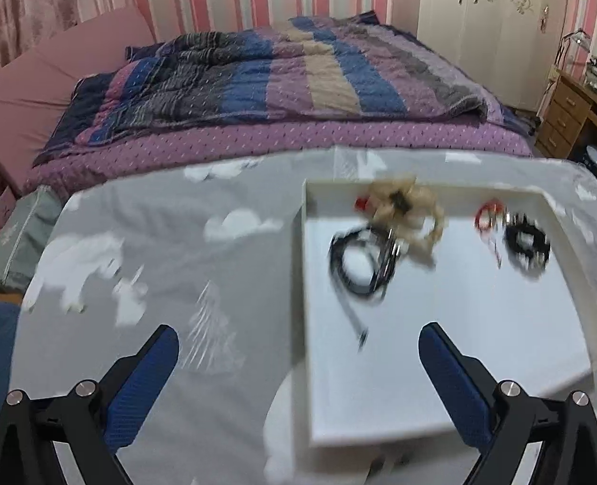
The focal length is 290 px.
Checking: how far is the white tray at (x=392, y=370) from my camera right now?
Close to 8.3 inches.
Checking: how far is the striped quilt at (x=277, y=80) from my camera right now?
Close to 41.2 inches.
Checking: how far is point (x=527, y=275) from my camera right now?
Close to 10.1 inches.
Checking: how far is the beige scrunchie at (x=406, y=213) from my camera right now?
Close to 11.3 inches.
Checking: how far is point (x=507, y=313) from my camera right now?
Close to 9.2 inches.
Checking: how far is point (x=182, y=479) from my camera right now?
Close to 6.2 inches.
